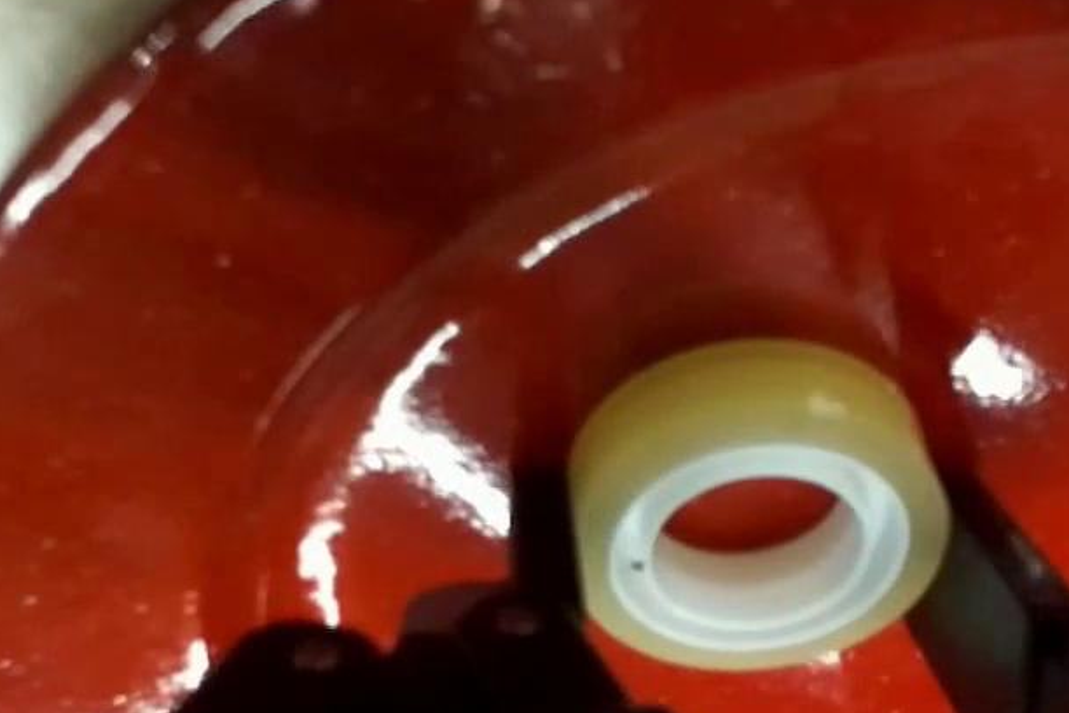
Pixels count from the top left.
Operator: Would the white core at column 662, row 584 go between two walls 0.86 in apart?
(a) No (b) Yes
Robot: a
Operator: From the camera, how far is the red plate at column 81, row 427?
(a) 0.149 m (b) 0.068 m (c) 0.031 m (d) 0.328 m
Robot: a
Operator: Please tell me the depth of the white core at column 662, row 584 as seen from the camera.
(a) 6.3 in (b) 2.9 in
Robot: a
